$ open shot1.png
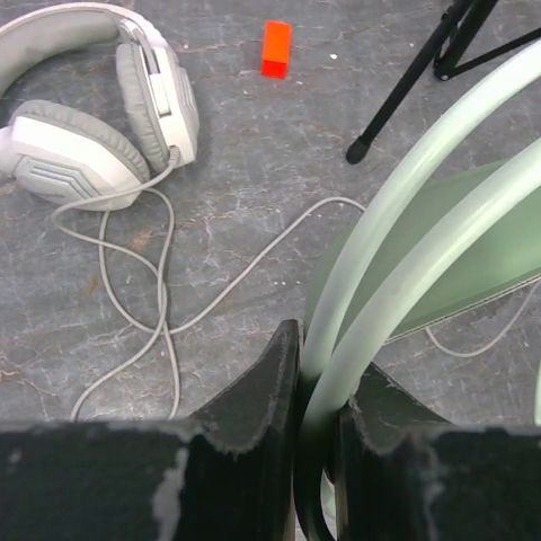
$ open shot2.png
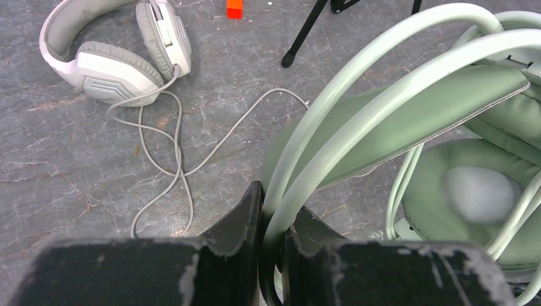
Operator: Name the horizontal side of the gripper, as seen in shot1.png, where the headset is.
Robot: left
